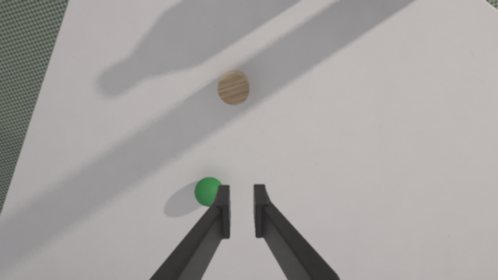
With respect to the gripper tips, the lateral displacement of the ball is 4.7cm left.
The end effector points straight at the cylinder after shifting 0.7cm left and 3.4cm up.
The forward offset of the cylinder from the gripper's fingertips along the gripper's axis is 20.4cm.
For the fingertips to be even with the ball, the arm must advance 20.3cm.
